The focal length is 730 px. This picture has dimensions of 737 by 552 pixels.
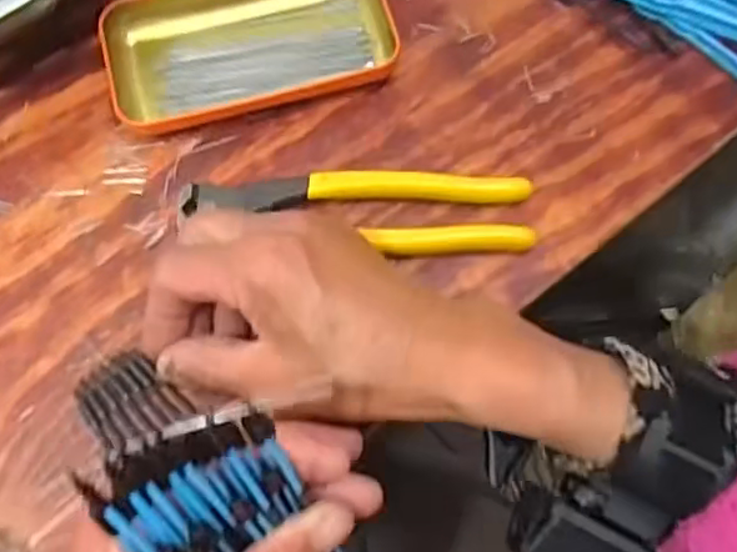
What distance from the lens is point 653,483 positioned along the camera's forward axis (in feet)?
0.847

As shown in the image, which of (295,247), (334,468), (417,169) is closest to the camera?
(334,468)

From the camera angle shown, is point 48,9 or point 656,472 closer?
point 656,472

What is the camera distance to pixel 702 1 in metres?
0.392

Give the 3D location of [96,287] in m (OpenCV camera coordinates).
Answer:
(-0.128, 0.006, 0.343)

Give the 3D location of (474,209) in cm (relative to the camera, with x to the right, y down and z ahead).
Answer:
(5.2, -3.3, 35.6)

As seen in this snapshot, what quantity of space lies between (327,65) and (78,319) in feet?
0.594

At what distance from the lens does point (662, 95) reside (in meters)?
0.379

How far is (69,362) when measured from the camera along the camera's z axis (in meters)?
0.330

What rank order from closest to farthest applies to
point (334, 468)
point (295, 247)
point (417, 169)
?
1. point (334, 468)
2. point (295, 247)
3. point (417, 169)

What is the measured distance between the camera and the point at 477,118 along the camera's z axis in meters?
0.373

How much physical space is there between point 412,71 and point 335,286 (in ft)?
0.545

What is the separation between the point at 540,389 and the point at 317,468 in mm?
83

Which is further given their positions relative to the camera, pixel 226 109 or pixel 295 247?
pixel 226 109

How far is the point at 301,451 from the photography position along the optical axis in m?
0.246

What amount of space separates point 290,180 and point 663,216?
29.69 inches

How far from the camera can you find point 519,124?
371mm

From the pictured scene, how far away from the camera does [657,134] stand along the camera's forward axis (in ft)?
1.217

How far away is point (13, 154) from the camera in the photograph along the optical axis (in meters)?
0.370

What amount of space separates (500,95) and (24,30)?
0.254 meters

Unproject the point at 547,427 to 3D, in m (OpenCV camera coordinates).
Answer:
(0.064, 0.054, 0.258)

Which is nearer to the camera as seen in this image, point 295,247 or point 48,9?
point 295,247

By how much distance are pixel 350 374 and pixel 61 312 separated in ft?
0.514
